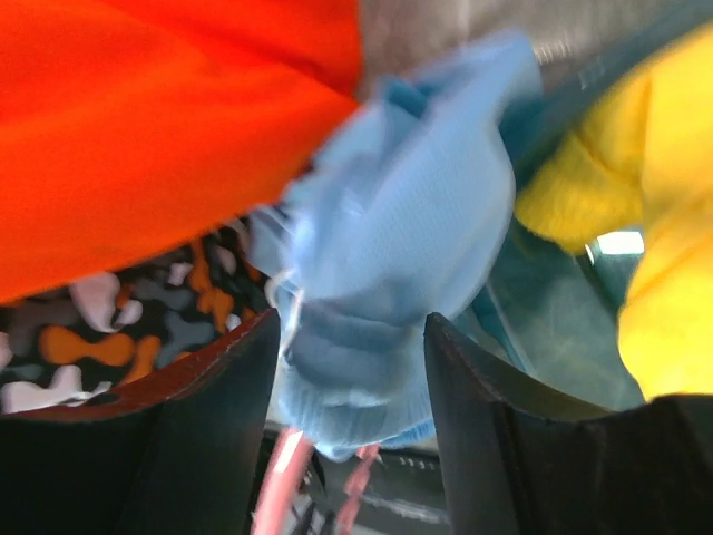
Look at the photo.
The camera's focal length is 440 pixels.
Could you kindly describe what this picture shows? The picture shows a close, slightly blurred view of two dark gripper fingers around a bunched light blue cloth, with orange, yellow, dark green and patterned fabrics nearby.
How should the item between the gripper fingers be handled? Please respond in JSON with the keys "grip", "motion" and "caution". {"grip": "close gently but firmly on the bunched fabric", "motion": "lift slowly and straight up", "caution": "check that neighboring fabrics are not caught as well"}
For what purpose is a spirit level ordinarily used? A spirit level is used to check whether a surface is truly horizontal or vertical.
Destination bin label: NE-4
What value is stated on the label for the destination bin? NE-4
Is the point at (486, 449) or is the point at (645, 337) the farther one from the camera? point at (645, 337)
Which sits in front relative to the camera, the point at (534, 256) or the point seen at (390, 245)? point seen at (390, 245)
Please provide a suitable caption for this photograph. A robotic gripper holds a crumpled light blue cloth among colorful fabrics.
What's the distance from my viewpoint to the point at (402, 162) in cm? 15.0
